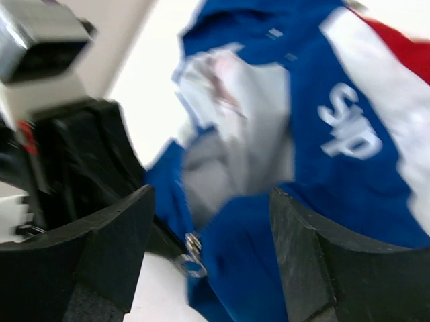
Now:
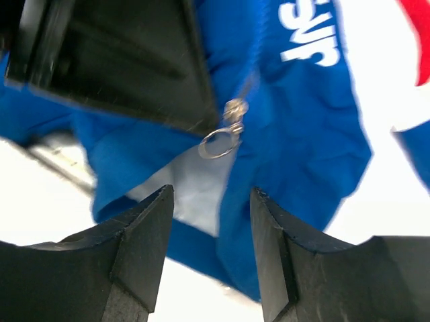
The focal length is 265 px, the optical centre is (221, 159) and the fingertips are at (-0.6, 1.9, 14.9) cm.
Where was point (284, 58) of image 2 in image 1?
[325, 150]
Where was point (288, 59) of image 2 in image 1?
[329, 151]
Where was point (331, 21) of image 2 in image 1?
[365, 114]
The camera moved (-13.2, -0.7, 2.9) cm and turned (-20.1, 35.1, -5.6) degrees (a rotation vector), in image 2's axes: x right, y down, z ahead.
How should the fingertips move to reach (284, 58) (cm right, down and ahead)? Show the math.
In image 1: (325, 150)
Lens distortion: small
Corrected for the turn = (325, 150) rotated by (20.1, -35.1, 5.6) degrees = (162, 54)
Shift in x = 162 - 284 = -122 px
Pixels from centre = 162 - 221 = -59 px
Depth = (focal length · move right - pixels from centre · move ahead) / shift = (265 · (-13.2) - (-59) · 2.9) / (-122) = (-3498 - (-171.1)) / (-122) = -3326.9 / (-122) = 27.3 cm
Right of the camera = (x - centre x) · depth / focal length = (284 - 221) · 27.3 / 265 = 6.5 cm
Down from the camera = (y - centre y) · depth / focal length = (58 - 159) · 27.3 / 265 = -10.4 cm
Offset = (right, down, depth) - fingertips = (6.5, -10.4, 27.3) - (-0.6, 1.9, 14.9) = (7.1, -12.3, 12.4) cm
Is that point where the fingertips would close? no
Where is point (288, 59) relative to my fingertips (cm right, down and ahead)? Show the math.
In image 1: (329, 151)
Lens distortion: small
Corrected for the turn = (329, 151) rotated by (20.1, -35.1, 5.6) degrees = (165, 56)
Shift in x = 165 - 288 = -123 px
Pixels from centre = 165 - 221 = -56 px
Depth = (focal length · move right - pixels from centre · move ahead) / shift = (265 · (-13.2) - (-56) · 2.9) / (-123) = (-3498 - (-162.4)) / (-123) = -3335.6 / (-123) = 27.1 cm
Right of the camera = (x - centre x) · depth / focal length = (288 - 221) · 27.1 / 265 = 6.9 cm
Down from the camera = (y - centre y) · depth / focal length = (59 - 159) · 27.1 / 265 = -10.2 cm
Offset = (right, down, depth) - fingertips = (6.9, -10.2, 27.1) - (-0.6, 1.9, 14.9) = (7.5, -12.1, 12.2) cm
Is that point where the fingertips would close? no
